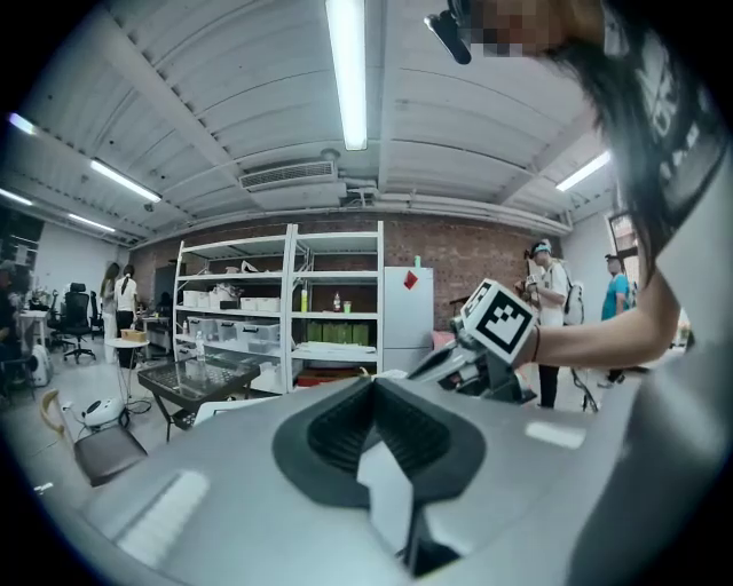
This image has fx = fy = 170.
What's the z-distance of the point at 434,244 from the camera? [centimeters] Reply in plain English.
Answer: Around 247 cm.
Guess how far the point at 420,317 is from the lens. [centimeters] Reply in plain English.
Answer: 176 cm.
So how far is the point at 434,244 from the point at 250,341? [centimeters] Reply in plain English.
Answer: Best guess: 270 cm.
Which is further into the scene, the point at 349,375 or the point at 381,210? Reply in plain English.
Answer: The point at 381,210 is further.
Could you tell me how far apart the point at 420,317 and the point at 450,229 really are? [centimeters] Reply in plain English.
Answer: ~163 cm
Which of the two, the point at 450,229 or the point at 250,341, is further from the camera? Reply in plain English.
Answer: Probably the point at 450,229.
